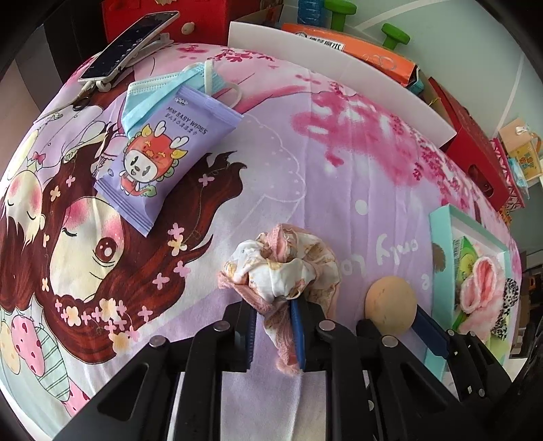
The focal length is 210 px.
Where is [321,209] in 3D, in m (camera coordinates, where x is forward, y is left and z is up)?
(0.154, -0.039, 0.018)

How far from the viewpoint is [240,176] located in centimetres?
14.7

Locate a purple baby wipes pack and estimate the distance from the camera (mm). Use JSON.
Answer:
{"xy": [163, 159], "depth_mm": 115}

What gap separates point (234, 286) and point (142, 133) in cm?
12.2

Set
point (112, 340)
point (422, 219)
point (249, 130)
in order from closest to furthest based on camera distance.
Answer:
point (112, 340) → point (249, 130) → point (422, 219)

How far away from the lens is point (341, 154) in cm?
17.5

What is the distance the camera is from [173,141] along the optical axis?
11.8cm

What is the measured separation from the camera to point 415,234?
0.17 m

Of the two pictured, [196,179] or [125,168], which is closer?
[125,168]

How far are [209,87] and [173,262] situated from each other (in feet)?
0.44

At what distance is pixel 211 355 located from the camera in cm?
6.2

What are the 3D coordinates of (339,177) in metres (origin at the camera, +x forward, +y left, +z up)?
(0.167, -0.059, 0.048)

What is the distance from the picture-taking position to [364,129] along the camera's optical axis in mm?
196

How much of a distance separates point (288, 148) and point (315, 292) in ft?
0.38

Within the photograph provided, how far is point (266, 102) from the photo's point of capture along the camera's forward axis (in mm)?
176

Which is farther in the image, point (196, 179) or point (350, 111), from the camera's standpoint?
point (350, 111)

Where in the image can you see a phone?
[129, 44]

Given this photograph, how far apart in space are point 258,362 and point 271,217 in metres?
0.10

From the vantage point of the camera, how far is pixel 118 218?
0.395 feet

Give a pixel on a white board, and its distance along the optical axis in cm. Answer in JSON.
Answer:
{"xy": [339, 75], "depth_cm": 23.0}

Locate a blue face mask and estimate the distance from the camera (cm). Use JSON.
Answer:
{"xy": [160, 88], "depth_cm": 12.1}
